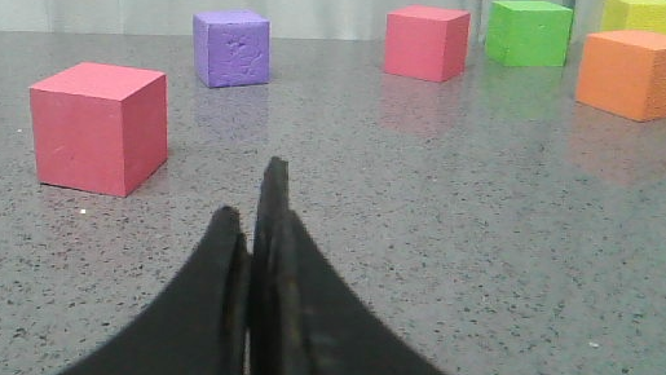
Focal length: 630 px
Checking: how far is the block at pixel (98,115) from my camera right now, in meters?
It's 0.361 meters away.

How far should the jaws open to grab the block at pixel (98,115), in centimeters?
roughly 8.1 centimeters

